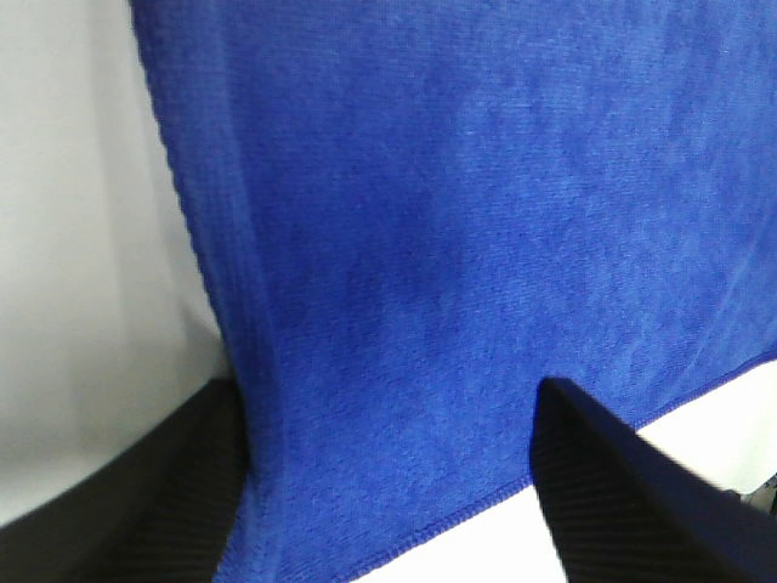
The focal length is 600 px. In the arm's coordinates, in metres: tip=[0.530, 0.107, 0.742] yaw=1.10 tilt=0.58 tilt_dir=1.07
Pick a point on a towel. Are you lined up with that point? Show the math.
Towel: pixel (460, 244)
Going straight down, the gripper lands at: (336, 376)
Gap right in the image ≈ 0.037 m
Gap up in the image ≈ 0.024 m
Image right, in the arm's axes = (cos(yaw), sin(yaw)) = (cos(1.10), sin(1.10)) = (0.454, 0.891)
Image up, in the arm's axes = (-sin(yaw), cos(yaw)) = (-0.891, 0.454)
Move = gap right · image right + gap up · image up = 0.037 · (0.454, 0.891) + 0.024 · (-0.891, 0.454) = (-0.005, 0.044) m
Goal = tip + move = (0.530, 0.107) + (-0.005, 0.044) = (0.525, 0.151) m
Distance to move = √((-0.005)² + 0.044²) = 0.044 m
Lined up (within 0.02 m)? 0.044 ≥ 0.02, so no
